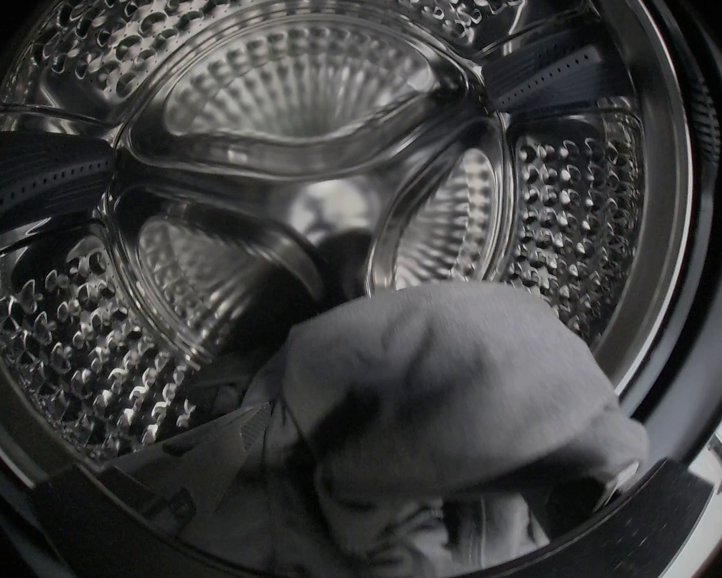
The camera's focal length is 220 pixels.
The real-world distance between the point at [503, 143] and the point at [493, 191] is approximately 3 inches.
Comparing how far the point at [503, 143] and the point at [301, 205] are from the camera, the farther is the point at [503, 143].
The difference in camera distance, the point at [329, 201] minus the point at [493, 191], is -3 inches.
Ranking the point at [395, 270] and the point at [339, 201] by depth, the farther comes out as the point at [395, 270].
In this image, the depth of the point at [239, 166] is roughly 6 inches.
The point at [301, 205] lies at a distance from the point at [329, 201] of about 1 inch.
